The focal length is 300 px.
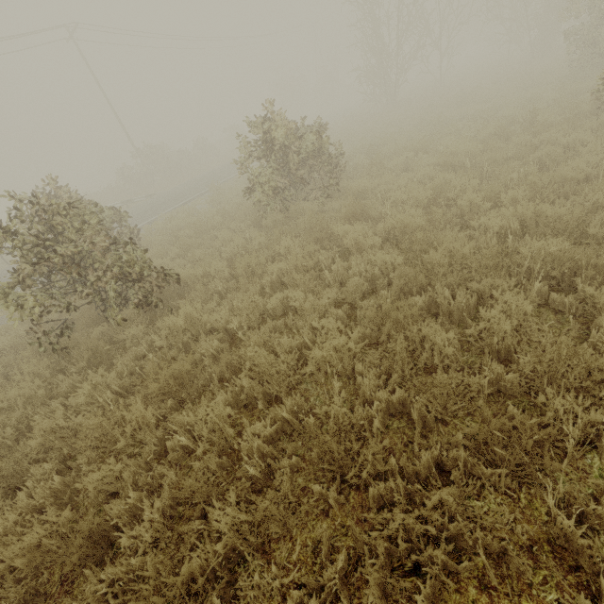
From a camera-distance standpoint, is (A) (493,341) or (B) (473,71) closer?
(A) (493,341)

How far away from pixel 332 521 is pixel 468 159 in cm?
893

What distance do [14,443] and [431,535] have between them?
17.5ft

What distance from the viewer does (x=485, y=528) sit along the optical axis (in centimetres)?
222

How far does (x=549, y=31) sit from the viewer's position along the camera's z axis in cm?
2034

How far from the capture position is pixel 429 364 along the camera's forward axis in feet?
11.4

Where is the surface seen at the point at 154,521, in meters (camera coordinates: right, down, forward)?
(-1.32, 1.97, 2.71)

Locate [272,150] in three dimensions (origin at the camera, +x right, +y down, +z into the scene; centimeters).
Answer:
(-81, -414, 826)

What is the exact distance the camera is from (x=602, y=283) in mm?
3617

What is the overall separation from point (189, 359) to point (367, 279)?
9.90 ft

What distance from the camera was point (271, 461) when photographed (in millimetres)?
2887

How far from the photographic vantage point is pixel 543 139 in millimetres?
7211

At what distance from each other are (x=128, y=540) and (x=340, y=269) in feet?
13.9

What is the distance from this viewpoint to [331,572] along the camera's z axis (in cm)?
204

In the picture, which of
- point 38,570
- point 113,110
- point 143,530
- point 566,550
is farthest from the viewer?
point 113,110

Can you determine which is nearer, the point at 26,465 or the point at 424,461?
the point at 424,461

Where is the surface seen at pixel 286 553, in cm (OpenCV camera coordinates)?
(-13, 205, 246)

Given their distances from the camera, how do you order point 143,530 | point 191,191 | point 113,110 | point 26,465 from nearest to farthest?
point 143,530, point 26,465, point 191,191, point 113,110

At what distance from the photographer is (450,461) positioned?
8.23ft

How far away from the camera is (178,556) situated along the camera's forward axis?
7.88ft

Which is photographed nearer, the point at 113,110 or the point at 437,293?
the point at 437,293

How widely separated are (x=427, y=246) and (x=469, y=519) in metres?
3.68
